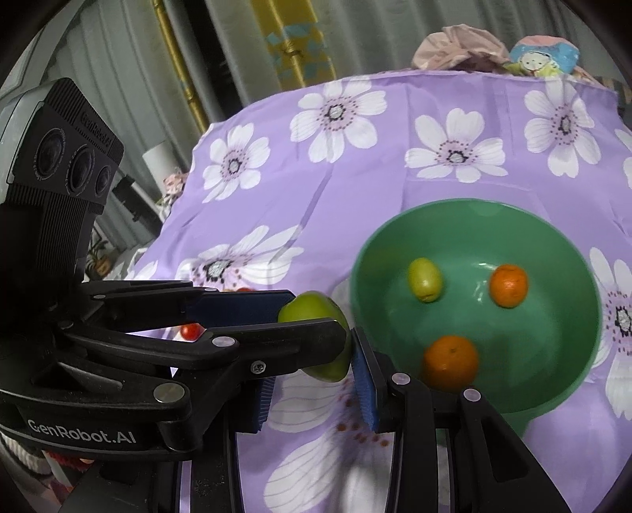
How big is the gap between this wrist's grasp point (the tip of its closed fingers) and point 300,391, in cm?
9.4

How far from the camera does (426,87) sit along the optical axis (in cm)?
39.6

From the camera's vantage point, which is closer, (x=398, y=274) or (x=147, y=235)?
(x=398, y=274)

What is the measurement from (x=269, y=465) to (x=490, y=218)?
0.301 metres

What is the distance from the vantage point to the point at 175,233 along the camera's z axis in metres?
0.534

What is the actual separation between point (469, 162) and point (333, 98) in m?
0.358

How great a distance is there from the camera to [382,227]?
207 millimetres

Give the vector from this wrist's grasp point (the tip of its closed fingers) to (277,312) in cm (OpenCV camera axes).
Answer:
(-2.1, -1.5, -0.3)

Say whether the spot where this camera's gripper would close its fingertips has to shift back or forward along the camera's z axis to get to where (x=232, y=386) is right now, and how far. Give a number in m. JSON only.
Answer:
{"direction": "back", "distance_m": 0.071}

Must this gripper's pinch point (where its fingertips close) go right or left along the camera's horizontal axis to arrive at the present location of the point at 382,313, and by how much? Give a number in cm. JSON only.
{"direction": "right", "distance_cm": 5.9}

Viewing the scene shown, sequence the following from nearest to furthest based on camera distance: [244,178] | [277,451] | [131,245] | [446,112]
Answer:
[277,451]
[446,112]
[244,178]
[131,245]

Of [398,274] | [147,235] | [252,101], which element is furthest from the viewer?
[147,235]

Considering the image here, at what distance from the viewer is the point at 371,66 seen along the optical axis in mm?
700

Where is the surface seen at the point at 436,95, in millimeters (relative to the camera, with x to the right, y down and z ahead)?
(278, -402, 397)

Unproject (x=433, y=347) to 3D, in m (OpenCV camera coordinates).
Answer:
(0.086, 0.056, 0.156)

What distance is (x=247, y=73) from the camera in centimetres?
76.5

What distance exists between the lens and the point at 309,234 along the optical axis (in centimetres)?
36.0

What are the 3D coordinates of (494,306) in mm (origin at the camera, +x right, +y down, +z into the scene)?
(176, 35, 189)

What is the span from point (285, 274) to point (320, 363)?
0.202 metres

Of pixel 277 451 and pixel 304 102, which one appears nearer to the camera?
pixel 277 451

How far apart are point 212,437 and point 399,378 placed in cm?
6.2

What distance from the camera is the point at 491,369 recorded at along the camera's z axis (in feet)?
0.500

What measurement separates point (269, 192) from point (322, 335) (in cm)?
50.7

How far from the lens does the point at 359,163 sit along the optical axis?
502mm

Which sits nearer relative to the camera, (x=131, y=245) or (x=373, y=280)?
(x=373, y=280)

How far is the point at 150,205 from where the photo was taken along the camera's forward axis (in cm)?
122.7

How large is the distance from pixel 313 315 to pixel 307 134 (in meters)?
0.562
